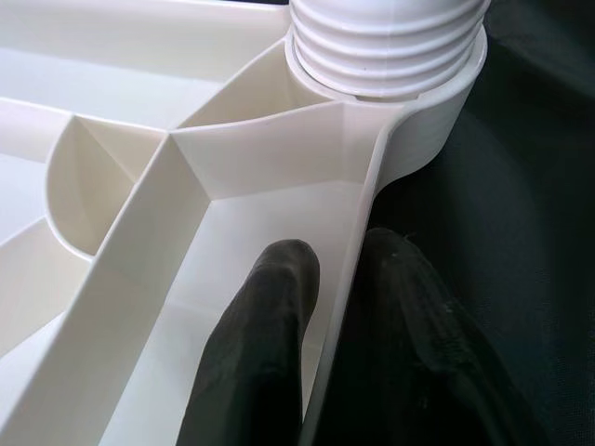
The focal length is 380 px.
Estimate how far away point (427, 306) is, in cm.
6.5
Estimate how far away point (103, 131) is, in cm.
14.3
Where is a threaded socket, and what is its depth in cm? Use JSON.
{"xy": [387, 46], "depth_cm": 9.5}
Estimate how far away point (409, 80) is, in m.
0.103
